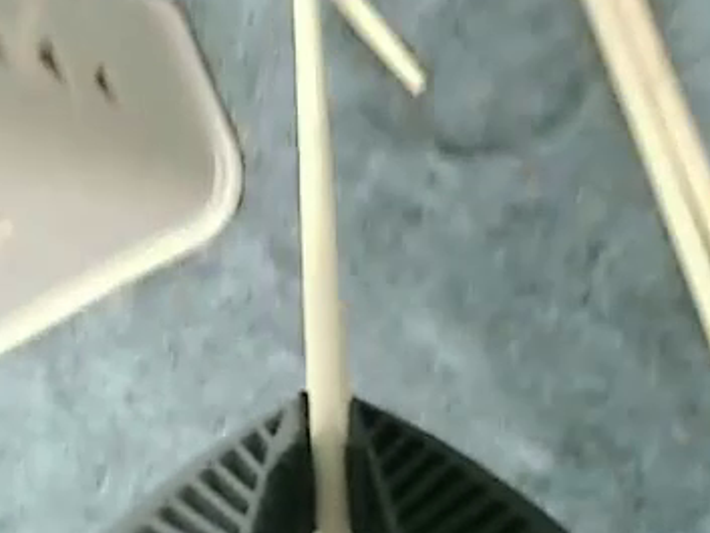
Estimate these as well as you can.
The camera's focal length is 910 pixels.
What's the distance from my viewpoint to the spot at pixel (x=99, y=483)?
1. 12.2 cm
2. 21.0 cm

2

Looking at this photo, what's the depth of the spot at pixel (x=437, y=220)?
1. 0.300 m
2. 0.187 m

2

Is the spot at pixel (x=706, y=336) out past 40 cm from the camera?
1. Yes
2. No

2

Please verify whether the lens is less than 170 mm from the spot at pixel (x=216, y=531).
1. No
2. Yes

2

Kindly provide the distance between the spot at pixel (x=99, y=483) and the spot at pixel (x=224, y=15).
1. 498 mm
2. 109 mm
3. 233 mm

2

